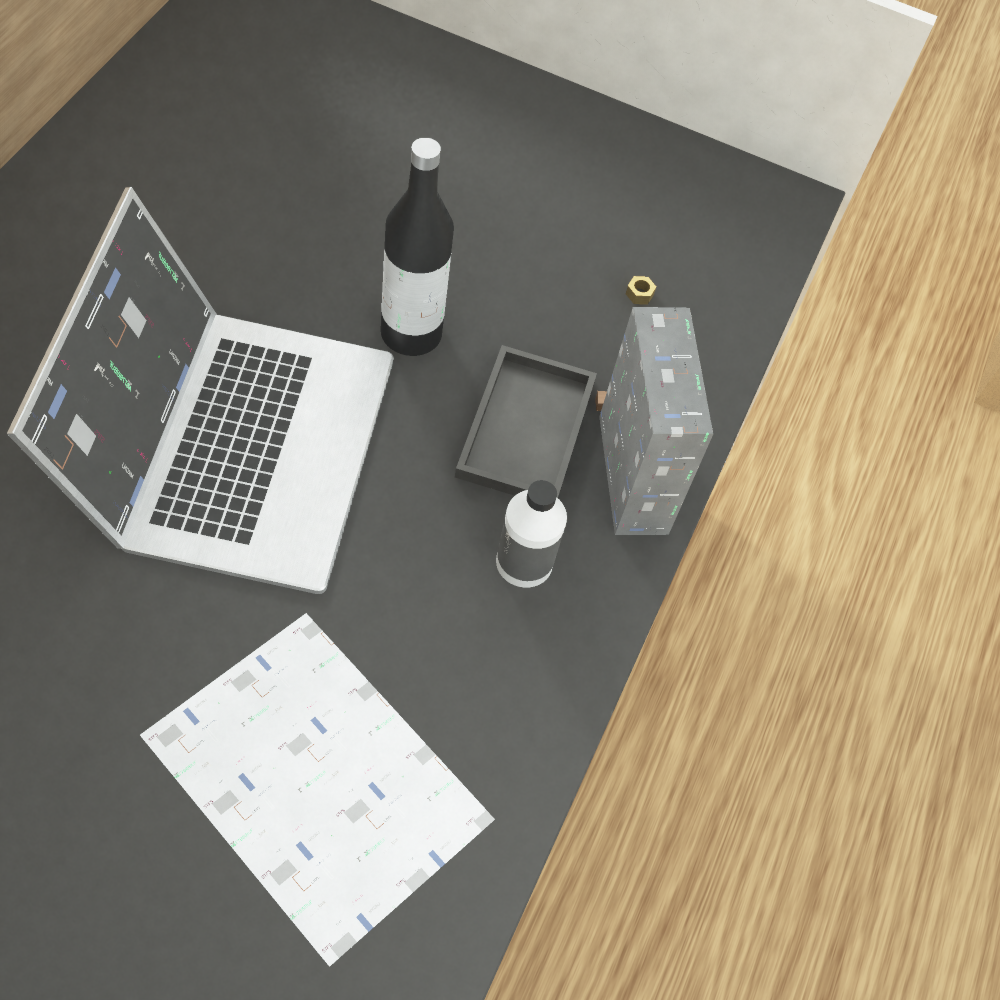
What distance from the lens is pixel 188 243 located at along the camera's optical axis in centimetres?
161.5

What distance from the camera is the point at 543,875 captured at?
214.0 centimetres

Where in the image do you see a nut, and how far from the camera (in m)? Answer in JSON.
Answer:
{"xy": [643, 285], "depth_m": 1.652}

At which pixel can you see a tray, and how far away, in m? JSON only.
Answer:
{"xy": [525, 423], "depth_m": 1.524}

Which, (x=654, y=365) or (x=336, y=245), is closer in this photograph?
(x=654, y=365)

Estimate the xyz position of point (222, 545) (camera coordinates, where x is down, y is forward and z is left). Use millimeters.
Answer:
(49, 1385, 300)

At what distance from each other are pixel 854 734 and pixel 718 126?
1144 millimetres

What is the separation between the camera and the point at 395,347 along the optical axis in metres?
1.555

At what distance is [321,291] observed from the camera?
5.243ft

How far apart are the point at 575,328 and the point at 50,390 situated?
65.1cm

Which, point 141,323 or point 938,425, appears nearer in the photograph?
point 141,323

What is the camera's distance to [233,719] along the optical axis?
129.7cm

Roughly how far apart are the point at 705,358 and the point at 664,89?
0.437 metres

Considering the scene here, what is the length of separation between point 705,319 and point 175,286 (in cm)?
65.9

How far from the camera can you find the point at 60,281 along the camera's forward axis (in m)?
1.562

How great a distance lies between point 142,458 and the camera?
4.606 ft

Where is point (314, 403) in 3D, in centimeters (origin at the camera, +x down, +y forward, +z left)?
(-11.3, 149.5, 21.6)

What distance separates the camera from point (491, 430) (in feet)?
4.964
